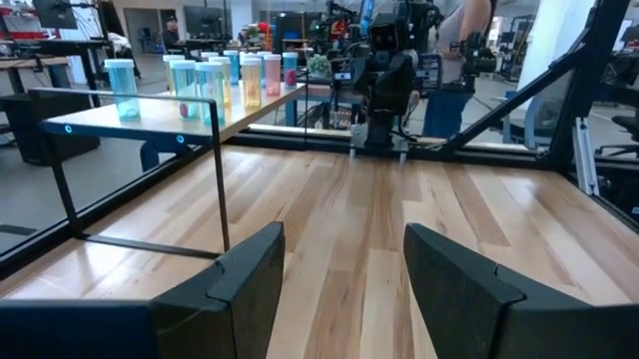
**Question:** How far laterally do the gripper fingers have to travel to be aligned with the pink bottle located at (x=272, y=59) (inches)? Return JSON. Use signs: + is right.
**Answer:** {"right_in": -3.4}

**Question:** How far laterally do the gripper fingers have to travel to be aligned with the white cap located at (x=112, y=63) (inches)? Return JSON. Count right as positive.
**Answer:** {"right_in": -8.7}

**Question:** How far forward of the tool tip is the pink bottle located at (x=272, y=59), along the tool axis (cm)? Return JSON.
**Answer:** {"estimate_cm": 43.2}

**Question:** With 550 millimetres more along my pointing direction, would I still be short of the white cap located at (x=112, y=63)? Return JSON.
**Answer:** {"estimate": false}

